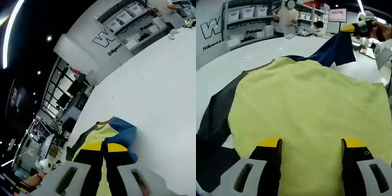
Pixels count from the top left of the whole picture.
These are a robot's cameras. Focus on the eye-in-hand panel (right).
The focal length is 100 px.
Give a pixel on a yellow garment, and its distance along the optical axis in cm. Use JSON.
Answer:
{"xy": [309, 106], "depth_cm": 17.2}

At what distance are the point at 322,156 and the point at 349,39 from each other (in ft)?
1.127

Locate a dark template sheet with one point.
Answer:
(212, 124)

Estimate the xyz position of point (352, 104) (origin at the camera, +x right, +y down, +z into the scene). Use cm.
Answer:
(12.0, 1.3, 17.1)

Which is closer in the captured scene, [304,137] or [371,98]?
[304,137]

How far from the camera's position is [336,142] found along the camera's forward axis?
0.119m

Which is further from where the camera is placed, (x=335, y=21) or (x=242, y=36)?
(x=242, y=36)

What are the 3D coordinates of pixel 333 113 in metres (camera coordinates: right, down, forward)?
(0.069, 0.028, 0.157)

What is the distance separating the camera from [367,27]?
0.185m

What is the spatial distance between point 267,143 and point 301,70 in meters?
0.212

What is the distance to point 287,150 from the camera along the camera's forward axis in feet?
0.378

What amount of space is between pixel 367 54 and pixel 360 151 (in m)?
0.907

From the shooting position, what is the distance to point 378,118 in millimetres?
135

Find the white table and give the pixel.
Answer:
[223, 66]

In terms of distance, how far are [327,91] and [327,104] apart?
42 millimetres

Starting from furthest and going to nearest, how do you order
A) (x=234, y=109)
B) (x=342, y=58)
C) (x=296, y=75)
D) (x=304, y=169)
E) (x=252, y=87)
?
(x=342, y=58) → (x=296, y=75) → (x=252, y=87) → (x=234, y=109) → (x=304, y=169)

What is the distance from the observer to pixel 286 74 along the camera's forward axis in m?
0.254

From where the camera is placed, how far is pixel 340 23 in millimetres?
1518

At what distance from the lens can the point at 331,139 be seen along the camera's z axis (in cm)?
12.3

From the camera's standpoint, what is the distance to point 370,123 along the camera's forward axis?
13.3 centimetres
